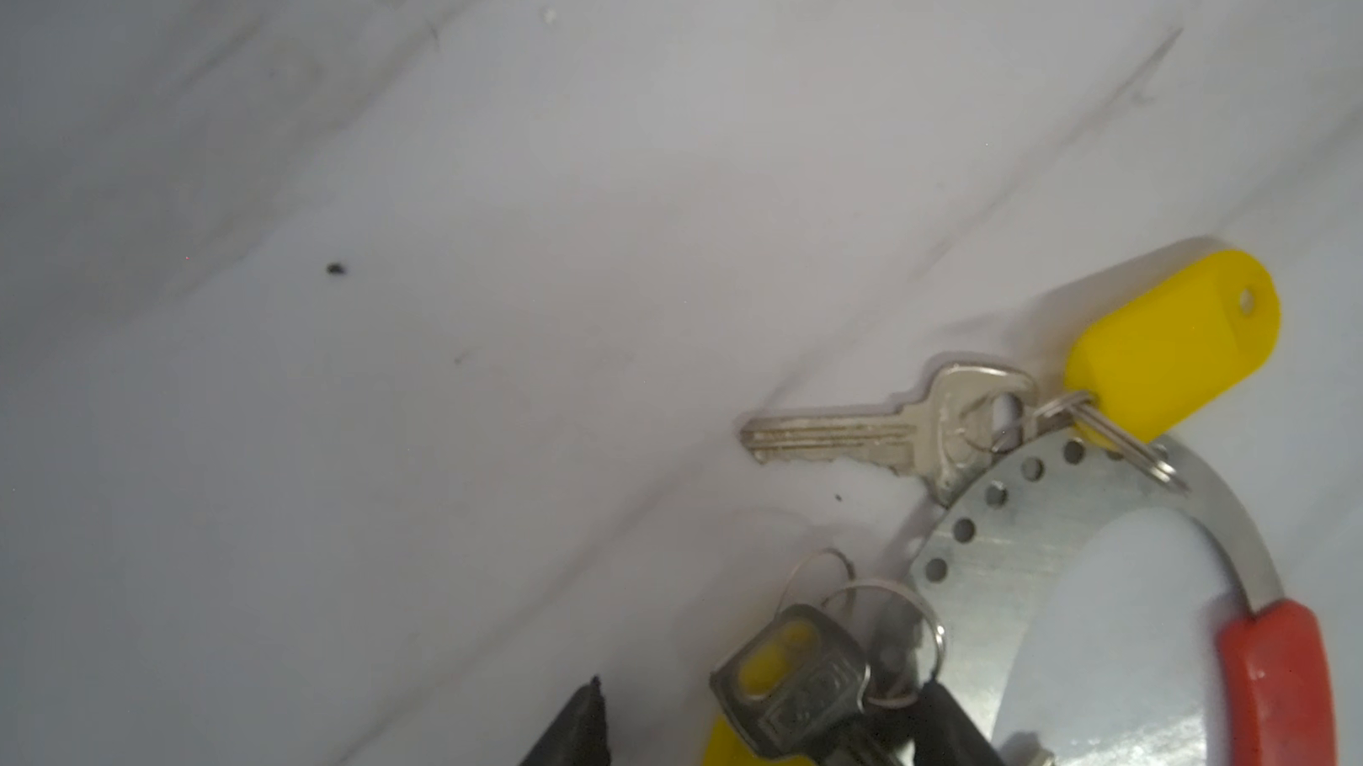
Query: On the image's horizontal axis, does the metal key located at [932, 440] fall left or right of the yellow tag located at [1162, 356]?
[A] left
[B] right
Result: [A] left
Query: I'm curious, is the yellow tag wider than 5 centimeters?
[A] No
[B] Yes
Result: [A] No
